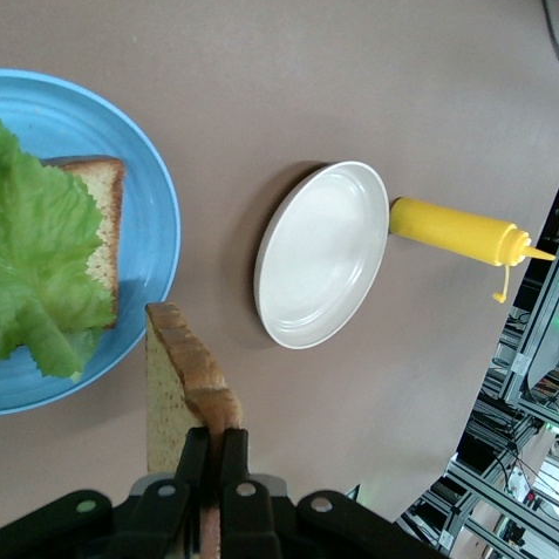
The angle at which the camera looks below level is 37°.
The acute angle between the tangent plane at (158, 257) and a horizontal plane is 46°.
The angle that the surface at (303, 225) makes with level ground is 2°.
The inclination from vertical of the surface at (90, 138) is 73°.
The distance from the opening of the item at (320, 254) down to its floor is 0.021 metres.
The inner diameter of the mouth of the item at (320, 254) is 0.187 metres.
